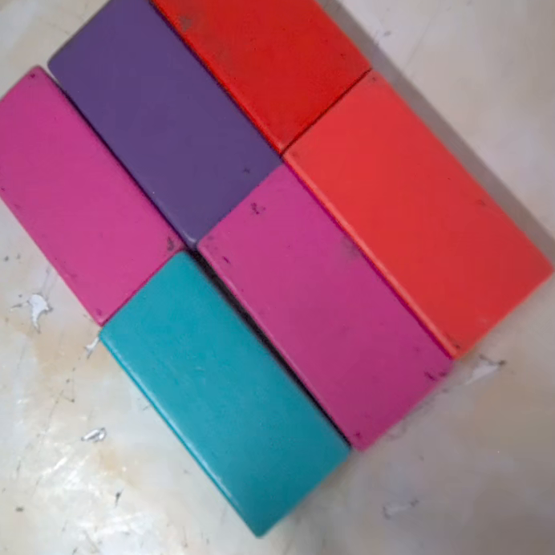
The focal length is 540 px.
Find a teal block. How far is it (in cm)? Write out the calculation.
Position in the image: (239, 411)
Opposite edges: (140, 290), (306, 495)
Size in pixels = √((306 − 140)² + (495 − 290)²) = 264 px
Real size ≈ 6.0 cm
Depth = focal length × real size / size in pixels = 540 × 6.0 / 264 = 12.3 cm
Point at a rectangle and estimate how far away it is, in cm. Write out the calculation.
Position in the image: (46, 164)
Opposite edges: (25, 230), (115, 159)
Size in pixels = √((115 − 25)² + (230 − 159)²) = 115 px
Real size ≈ 2.8 cm
Depth = focal length × real size / size in pixels = 540 × 2.8 / 115 = 13.1 cm
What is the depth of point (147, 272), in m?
0.131
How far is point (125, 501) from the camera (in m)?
0.143
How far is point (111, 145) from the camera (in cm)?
13.4
